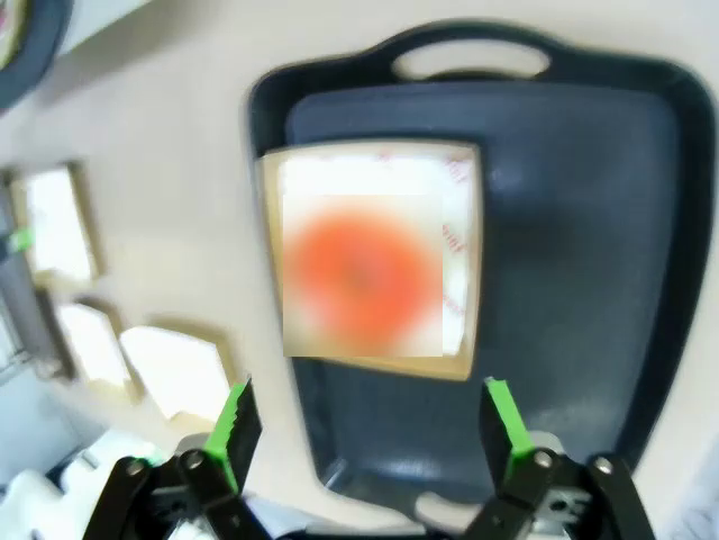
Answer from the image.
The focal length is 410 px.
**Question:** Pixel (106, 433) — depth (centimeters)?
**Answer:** Roughly 79.0 cm.

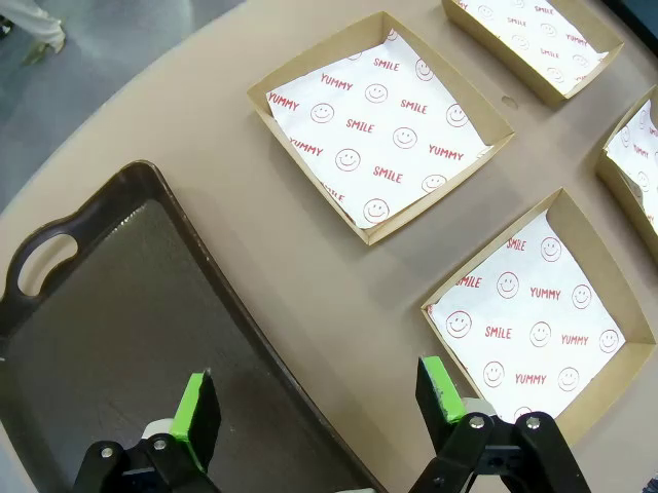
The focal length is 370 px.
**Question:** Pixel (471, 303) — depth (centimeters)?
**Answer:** Roughly 23.5 cm.

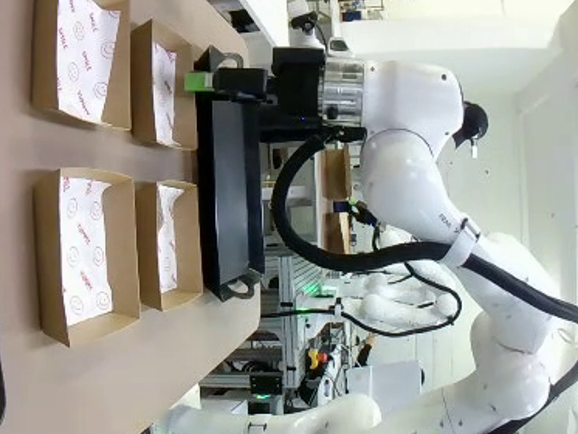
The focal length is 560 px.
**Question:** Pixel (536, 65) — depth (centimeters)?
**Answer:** Roughly 421.4 cm.

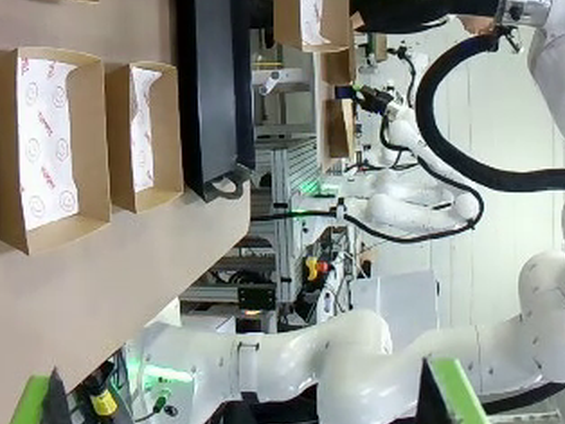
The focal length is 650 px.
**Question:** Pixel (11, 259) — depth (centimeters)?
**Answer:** Roughly 44.5 cm.

